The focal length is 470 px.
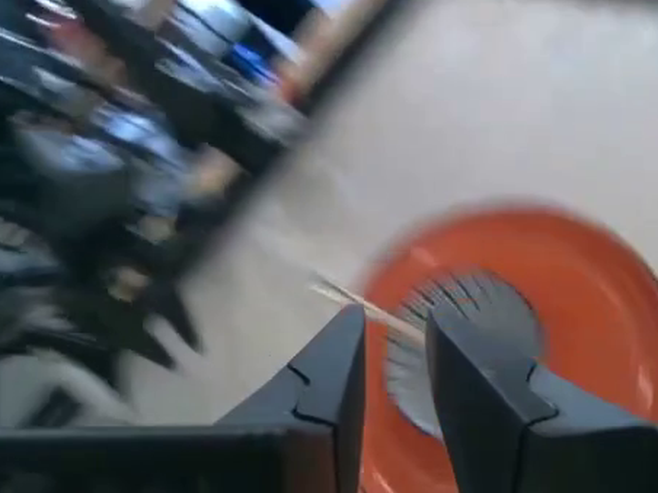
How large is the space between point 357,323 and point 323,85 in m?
0.63

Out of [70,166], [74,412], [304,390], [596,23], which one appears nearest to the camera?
[304,390]

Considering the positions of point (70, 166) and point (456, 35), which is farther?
point (456, 35)

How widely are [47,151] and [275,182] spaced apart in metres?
0.33

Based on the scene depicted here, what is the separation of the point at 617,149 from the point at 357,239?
10.22 inches

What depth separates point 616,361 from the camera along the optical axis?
296mm

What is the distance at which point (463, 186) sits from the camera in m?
0.46

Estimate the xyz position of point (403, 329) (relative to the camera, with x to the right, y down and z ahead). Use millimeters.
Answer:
(59, 65, 366)

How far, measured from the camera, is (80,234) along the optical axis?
324 mm

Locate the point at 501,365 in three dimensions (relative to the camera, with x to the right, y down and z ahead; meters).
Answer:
(0.028, 0.019, 0.074)

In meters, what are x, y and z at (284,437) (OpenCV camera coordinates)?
(-0.003, 0.014, 0.036)

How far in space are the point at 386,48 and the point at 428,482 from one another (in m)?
0.53

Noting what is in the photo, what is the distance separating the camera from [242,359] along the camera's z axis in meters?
0.54

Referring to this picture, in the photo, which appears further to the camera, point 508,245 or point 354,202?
point 354,202

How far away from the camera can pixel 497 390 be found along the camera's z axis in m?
0.07

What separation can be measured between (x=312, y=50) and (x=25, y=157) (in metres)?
0.47

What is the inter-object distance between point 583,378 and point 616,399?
2.4 centimetres

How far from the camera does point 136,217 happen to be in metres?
0.35

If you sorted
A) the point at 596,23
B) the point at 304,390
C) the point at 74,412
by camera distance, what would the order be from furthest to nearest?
the point at 74,412 → the point at 596,23 → the point at 304,390

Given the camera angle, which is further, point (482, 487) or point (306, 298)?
point (306, 298)

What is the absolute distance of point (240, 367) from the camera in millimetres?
532

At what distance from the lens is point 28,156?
0.33 m

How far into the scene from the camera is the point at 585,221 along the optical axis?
0.37m
